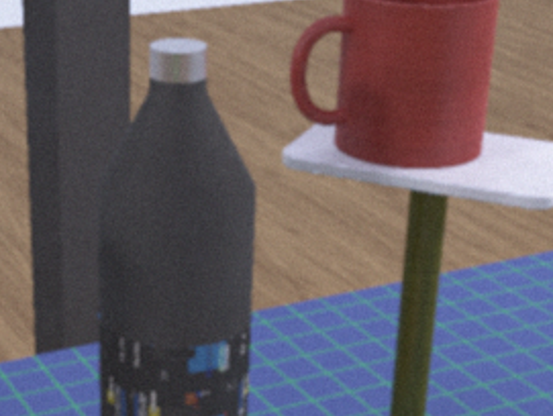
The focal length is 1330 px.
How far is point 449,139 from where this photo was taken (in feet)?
2.61

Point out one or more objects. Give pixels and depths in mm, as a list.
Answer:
- mug (407, 70): 777 mm

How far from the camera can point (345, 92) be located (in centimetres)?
80.8

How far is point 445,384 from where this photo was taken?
102.5 centimetres

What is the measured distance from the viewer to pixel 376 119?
79.4cm
